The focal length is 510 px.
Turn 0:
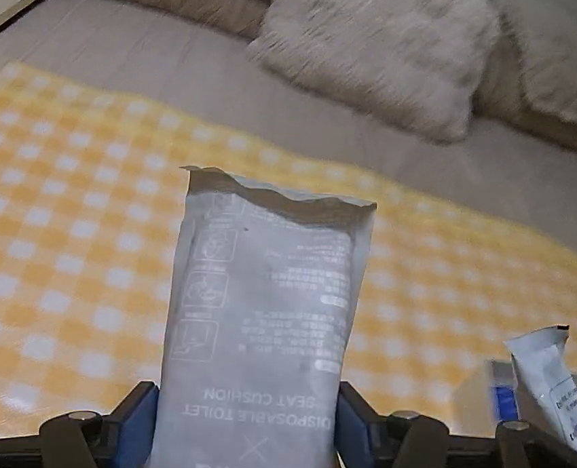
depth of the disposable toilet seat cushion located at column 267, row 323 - 0.146 metres
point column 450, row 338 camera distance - 0.449 metres
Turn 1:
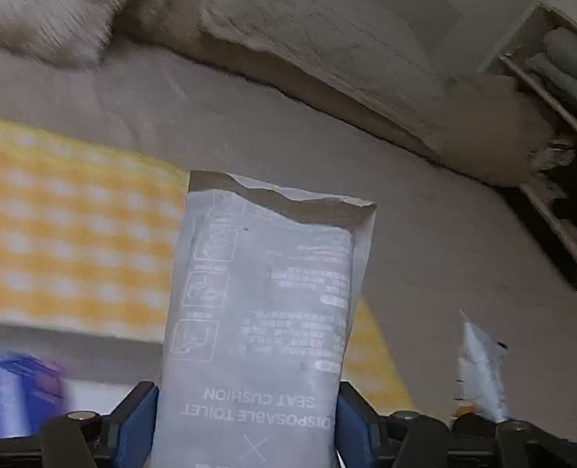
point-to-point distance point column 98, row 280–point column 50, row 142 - 0.179 metres
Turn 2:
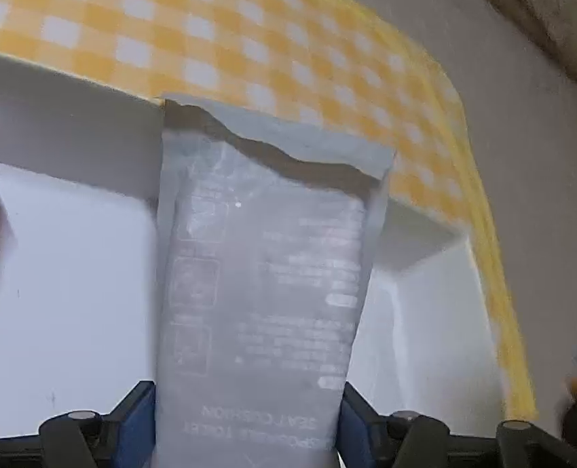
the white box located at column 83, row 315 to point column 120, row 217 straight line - 0.043 metres
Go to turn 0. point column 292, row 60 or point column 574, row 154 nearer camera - point column 292, row 60
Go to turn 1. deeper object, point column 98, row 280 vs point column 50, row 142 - point column 50, row 142
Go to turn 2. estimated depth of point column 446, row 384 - 0.244 metres
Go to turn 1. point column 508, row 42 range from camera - 1.543 metres
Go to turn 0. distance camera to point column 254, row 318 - 0.146 metres
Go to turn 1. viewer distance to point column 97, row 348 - 0.299 metres
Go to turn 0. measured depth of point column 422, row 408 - 0.377 metres
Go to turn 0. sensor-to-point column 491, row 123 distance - 0.917 metres
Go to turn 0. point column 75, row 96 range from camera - 0.501 metres
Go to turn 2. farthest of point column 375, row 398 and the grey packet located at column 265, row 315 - point column 375, row 398
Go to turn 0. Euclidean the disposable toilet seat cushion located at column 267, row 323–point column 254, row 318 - 0.004 metres
